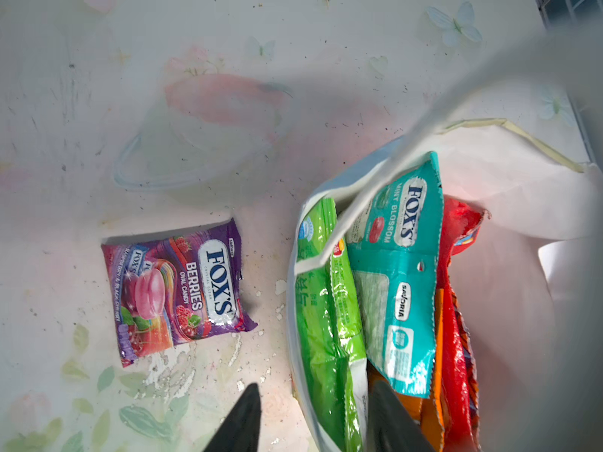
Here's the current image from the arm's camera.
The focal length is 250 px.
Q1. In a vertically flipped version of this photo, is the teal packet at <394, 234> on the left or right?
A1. right

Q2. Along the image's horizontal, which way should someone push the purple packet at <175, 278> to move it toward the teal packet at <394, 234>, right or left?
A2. right

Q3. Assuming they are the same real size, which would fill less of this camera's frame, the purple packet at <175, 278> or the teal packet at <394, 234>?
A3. the purple packet

